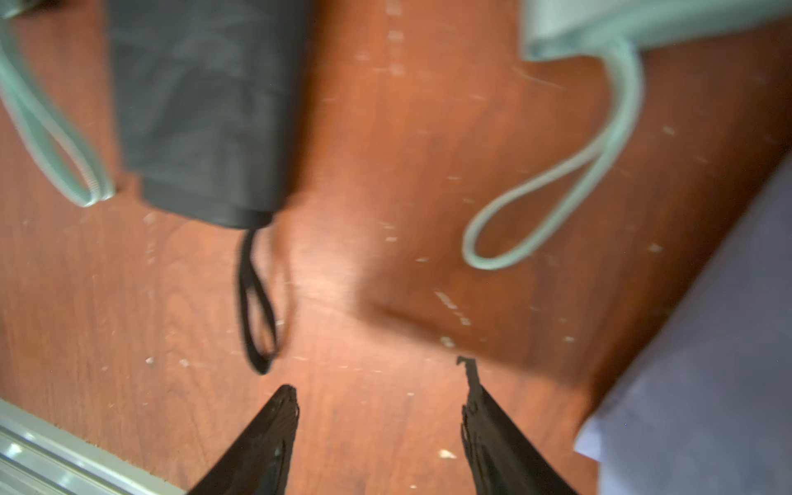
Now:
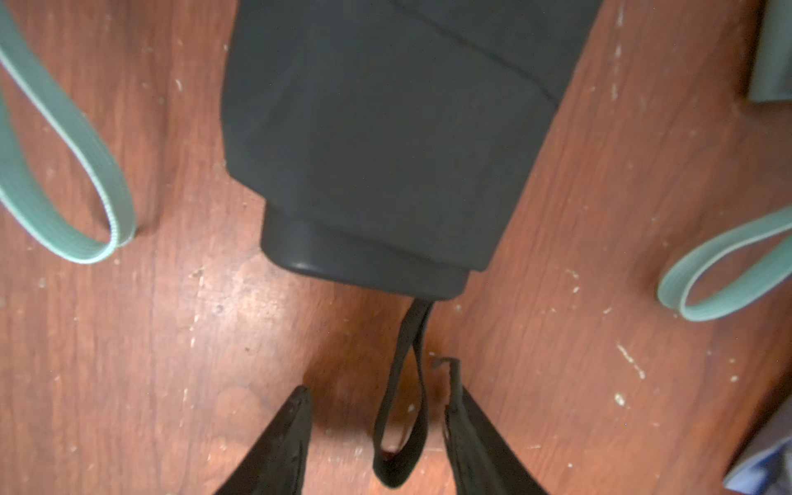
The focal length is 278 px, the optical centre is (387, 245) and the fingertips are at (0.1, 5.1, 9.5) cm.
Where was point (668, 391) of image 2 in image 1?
[495, 341]
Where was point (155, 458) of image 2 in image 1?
[141, 333]
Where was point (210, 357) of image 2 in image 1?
[160, 271]
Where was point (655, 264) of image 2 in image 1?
[462, 219]
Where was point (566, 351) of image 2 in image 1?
[390, 293]
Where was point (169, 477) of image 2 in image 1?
[149, 346]
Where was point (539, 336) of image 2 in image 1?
[364, 277]
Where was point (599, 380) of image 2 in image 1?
[424, 323]
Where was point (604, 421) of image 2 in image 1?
[435, 360]
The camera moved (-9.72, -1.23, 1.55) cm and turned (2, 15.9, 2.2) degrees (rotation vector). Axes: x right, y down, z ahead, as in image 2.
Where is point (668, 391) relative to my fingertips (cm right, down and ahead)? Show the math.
Same point in image 1: (495, 341)
Lens distortion: small
Without the rotation = (495, 341) rotated by (-2, -15.9, -2.2) degrees = (417, 343)
Disparity in x = 417 − 668 = -251 px
Pixels from centre = 417 − 387 = 30 px
Depth = (focal length × move right − pixels from centre × move ahead) / disparity = (278 × (-9.72) − 30 × 1.55) / (-251) = (-2702.16 − 46.5) / (-251) = -2748.66 / (-251) = 11.0 cm
Right of the camera ≈ 11.2 cm
Down from the camera ≈ 5.4 cm
Offset = (right, down, depth) − fingertips = (11.2, 5.4, 11.0) − (0.1, 5.1, 9.5) = (11.1, 0.3, 1.5) cm
Would the fingertips close on that exact spot? no
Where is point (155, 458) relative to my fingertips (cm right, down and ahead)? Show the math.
Same point in image 1: (141, 333)
Lens distortion: small
Without the rotation = (141, 333) rotated by (-2, -15.9, -2.2) degrees = (-48, 396)
Disparity in x = -48 − 155 = -203 px
Pixels from centre = -48 − 387 = -435 px
Depth = (focal length × move right − pixels from centre × move ahead) / disparity = (278 × (-9.72) − (-435) × 1.55) / (-203) = (-2702.16 − (-674.25)) / (-203) = -2027.91 / (-203) = 10.0 cm
Right of the camera ≈ -8.4 cm
Down from the camera ≈ 7.2 cm
Offset = (right, down, depth) − fingertips = (-8.4, 7.2, 10.0) − (0.1, 5.1, 9.5) = (-8.5, 2.1, 0.5) cm
Would the fingertips close on that exact spot? no
